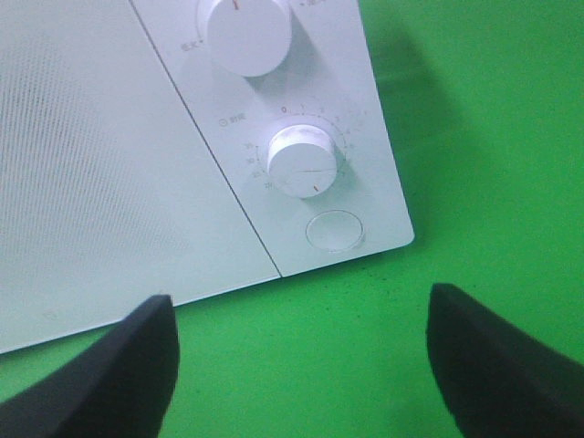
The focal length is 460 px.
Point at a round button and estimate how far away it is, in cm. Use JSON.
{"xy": [335, 231], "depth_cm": 28.6}
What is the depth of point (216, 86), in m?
0.23
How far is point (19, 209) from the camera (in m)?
0.28
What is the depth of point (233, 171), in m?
0.26
